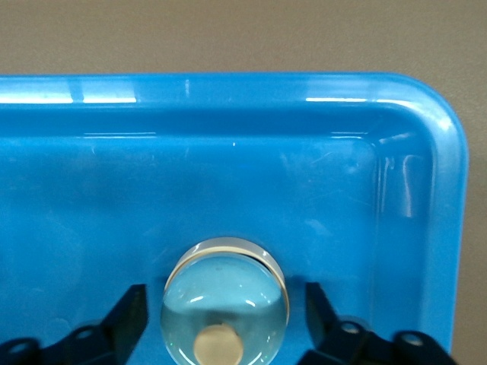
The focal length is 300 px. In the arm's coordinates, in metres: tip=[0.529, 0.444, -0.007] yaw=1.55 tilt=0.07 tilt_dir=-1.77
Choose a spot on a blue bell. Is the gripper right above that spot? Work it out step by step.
Blue bell: pixel (224, 300)
Where the gripper would land: (225, 290)
Error right in the picture ≈ 0.005 m
Error up in the picture ≈ 0.015 m (measured parallel to the ground, though from here the point appears below the landing spot)
Picture right, in the arm's axes = (cos(yaw), sin(yaw)) = (cos(1.55), sin(1.55)) = (0.021, 1.000)
Picture up, in the arm's axes = (-sin(yaw), cos(yaw)) = (-1.000, 0.021)
Move = error right × picture right + error up × picture up = 0.005 × (0.021, 1.000) + 0.015 × (-1.000, 0.021) = (-0.015, 0.005) m
New position = tip + move = (0.529, 0.444) + (-0.015, 0.005) = (0.514, 0.449) m
Distance to move = √((-0.015)² + 0.005²) = 0.016 m
Lined up (within 0.02 m)? 0.016 < 0.02, so yes
